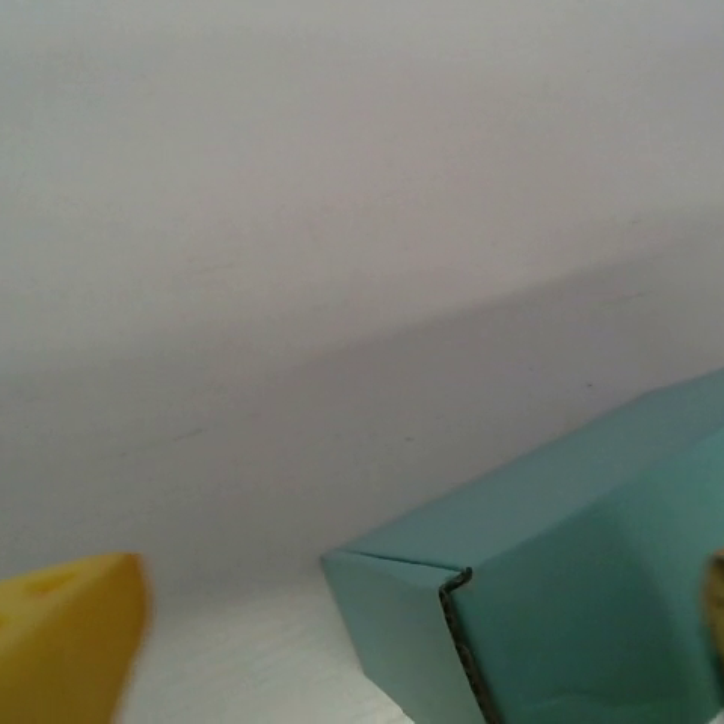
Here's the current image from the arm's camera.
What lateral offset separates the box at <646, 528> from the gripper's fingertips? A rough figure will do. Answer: 4 cm right.
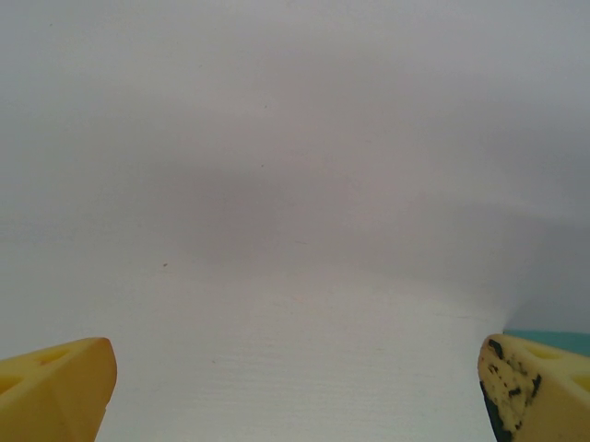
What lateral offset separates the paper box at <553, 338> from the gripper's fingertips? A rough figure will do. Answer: 19 cm right.
